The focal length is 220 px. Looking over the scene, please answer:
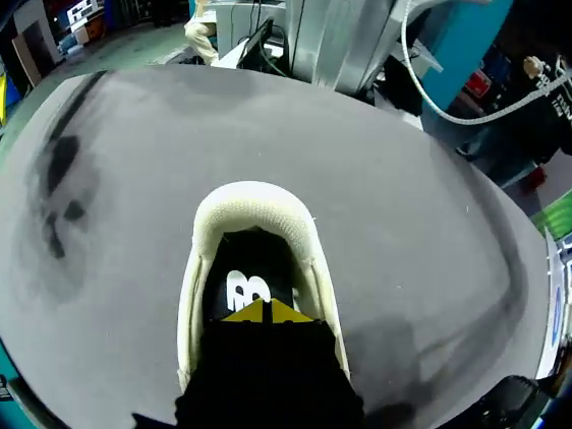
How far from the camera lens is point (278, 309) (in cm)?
9.3

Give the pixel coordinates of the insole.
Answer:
(247, 284)

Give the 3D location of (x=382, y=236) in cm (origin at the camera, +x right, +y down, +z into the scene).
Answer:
(9.8, 2.1, 20.3)

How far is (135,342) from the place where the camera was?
13.1 centimetres

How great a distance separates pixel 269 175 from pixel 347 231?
0.094 meters

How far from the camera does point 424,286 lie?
18.7 cm

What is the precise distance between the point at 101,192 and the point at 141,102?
0.160 metres

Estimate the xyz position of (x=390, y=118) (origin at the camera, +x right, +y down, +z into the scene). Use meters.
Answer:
(0.165, -0.152, 0.288)

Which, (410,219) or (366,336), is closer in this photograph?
(366,336)

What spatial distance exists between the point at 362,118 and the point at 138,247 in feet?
1.044

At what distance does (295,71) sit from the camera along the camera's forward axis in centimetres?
59.5

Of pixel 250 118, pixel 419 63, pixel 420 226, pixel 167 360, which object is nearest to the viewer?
pixel 167 360

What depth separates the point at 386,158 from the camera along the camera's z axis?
248 mm

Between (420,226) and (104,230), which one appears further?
(420,226)

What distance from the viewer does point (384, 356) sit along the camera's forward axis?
0.507 ft

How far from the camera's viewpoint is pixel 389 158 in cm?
24.9

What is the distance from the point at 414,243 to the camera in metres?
0.205

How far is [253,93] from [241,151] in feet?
0.370
